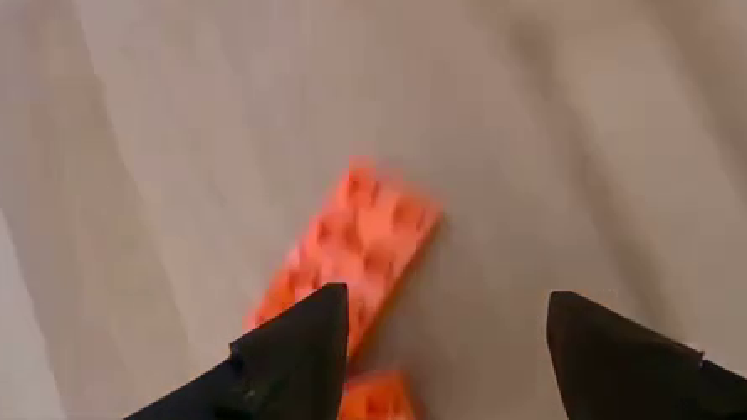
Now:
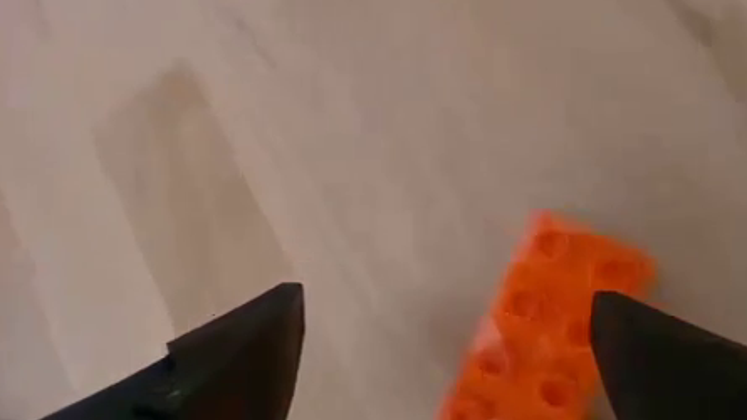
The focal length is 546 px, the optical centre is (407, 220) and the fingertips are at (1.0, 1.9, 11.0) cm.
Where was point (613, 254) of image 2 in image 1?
[408, 201]
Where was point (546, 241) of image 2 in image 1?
[357, 184]
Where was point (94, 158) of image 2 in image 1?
out of view
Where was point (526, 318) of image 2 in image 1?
[334, 247]
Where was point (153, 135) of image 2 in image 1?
[15, 51]
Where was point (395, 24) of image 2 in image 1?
out of view
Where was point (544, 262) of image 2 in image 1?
[354, 203]
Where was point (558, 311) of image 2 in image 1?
[360, 244]
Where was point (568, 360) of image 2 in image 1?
[362, 285]
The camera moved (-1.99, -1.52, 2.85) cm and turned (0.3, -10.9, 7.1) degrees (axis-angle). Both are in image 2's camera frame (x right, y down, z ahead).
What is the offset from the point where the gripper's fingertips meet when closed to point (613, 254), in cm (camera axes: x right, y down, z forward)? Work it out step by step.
Same point in image 1: (408, 201)
Lens distortion: small
With the camera's turn undone = (408, 201) rotated by (-0.3, 10.9, -7.1) degrees = (511, 197)
Shift in x = 511 − 613 = -102 px
Pixels from centre = 511 − 407 = 104 px
Depth = (focal length × move right − pixels from centre × move ahead) ÷ shift = (546 × (-1.99) − 104 × 2.85) ÷ (-102) = (-1086.54 − 296.4) ÷ (-102) = -1382.94 ÷ (-102) = 13.6 cm
Right of the camera = (x − centre x) × depth ÷ focal length = (613 − 407) × 13.6 ÷ 546 = 5.1 cm
Down from the camera = (y − centre y) × depth ÷ focal length = (254 − 220) × 13.6 ÷ 546 = 0.8 cm
From the fingertips = (right, down, depth) − fingertips = (5.1, 0.8, 13.6) − (1.0, 1.9, 11.0) = (4.1, -1.1, 2.6) cm
If I closed now, would that point be between the fingertips? no
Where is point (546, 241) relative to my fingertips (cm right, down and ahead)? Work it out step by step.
Same point in image 1: (357, 184)
Lens distortion: small
With the camera's turn undone = (357, 184) rotated by (-0.3, 10.9, -7.1) degrees = (457, 187)
Shift in x = 457 − 546 = -89 px
Pixels from centre = 457 − 407 = 50 px
Depth = (focal length × move right − pixels from centre × move ahead) ÷ shift = (546 × (-1.99) − 50 × 2.85) ÷ (-89) = (-1086.54 − 142.5) ÷ (-89) = -1229.04 ÷ (-89) = 13.8 cm
Right of the camera = (x − centre x) × depth ÷ focal length = (546 − 407) × 13.8 ÷ 546 = 3.5 cm
Down from the camera = (y − centre y) × depth ÷ focal length = (241 − 220) × 13.8 ÷ 546 = 0.5 cm
From the fingertips = (right, down, depth) − fingertips = (3.5, 0.5, 13.8) − (1.0, 1.9, 11.0) = (2.5, -1.4, 2.8) cm
If I closed now, would that point be between the fingertips? no
